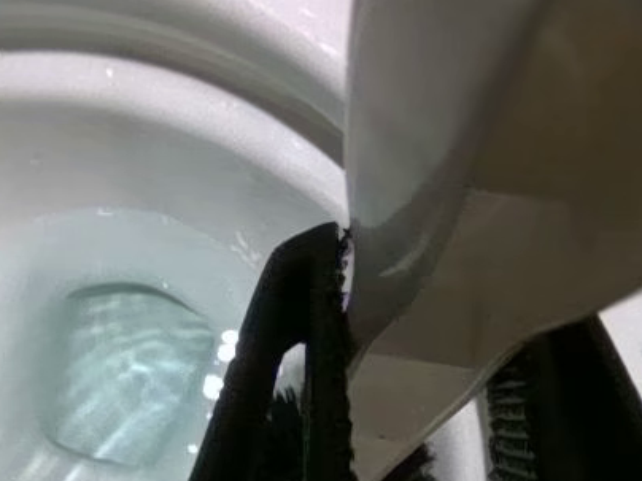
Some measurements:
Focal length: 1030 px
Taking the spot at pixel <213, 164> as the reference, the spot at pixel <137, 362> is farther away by 0.107 m.
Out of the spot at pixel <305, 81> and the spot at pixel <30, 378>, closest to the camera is the spot at pixel <305, 81>.
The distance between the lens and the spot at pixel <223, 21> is 0.270 m.
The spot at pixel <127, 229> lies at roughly 0.403 m from the camera.
